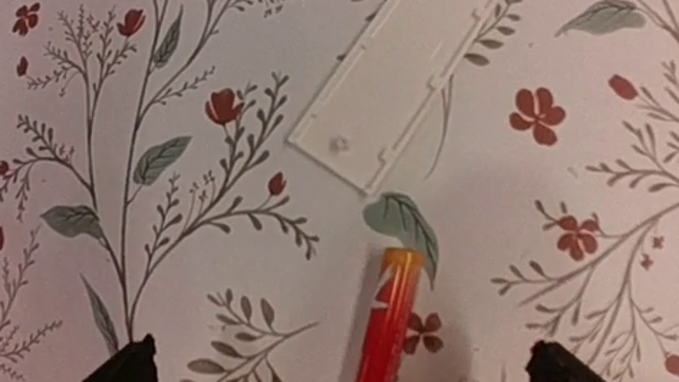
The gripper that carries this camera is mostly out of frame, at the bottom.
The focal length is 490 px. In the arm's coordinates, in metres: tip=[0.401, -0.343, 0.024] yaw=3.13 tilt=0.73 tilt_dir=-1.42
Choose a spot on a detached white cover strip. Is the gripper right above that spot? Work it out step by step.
Detached white cover strip: at (362, 119)
Spot straight below the gripper: (356, 351)
Offset right in the image ~ 0.001 m
Offset up in the image ~ 0.064 m
Image right, in the arm's axes = (cos(yaw), sin(yaw)) = (cos(3.13), sin(3.13)) = (-1.000, 0.012)
Image up, in the arm's axes = (-sin(yaw), cos(yaw)) = (-0.012, -1.000)
Move = offset right * image right + offset up * image up = 0.001 * (-1.000, 0.012) + 0.064 * (-0.012, -1.000) = (-0.002, -0.064) m
Target = tip + move = (0.401, -0.343) + (-0.002, -0.064) = (0.399, -0.407) m
Distance to move = sqrt((-0.002)**2 + (-0.064)**2) = 0.064 m
Lined up (within 0.02 m)? 0.064 >= 0.02, so no
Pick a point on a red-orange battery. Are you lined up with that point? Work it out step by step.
Red-orange battery: at (399, 273)
Spot straight below the gripper: (356, 351)
Offset right in the image ~ 0.012 m
Offset up in the image ~ 0.021 m
Image right, in the arm's axes = (cos(yaw), sin(yaw)) = (cos(3.13), sin(3.13)) = (-1.000, 0.012)
Image up, in the arm's axes = (-sin(yaw), cos(yaw)) = (-0.012, -1.000)
Move = offset right * image right + offset up * image up = 0.012 * (-1.000, 0.012) + 0.021 * (-0.012, -1.000) = (-0.012, -0.021) m
Target = tip + move = (0.401, -0.343) + (-0.012, -0.021) = (0.389, -0.364) m
Distance to move = sqrt((-0.012)**2 + (-0.021)**2) = 0.024 m
Lined up (within 0.02 m)? 0.024 >= 0.02, so no
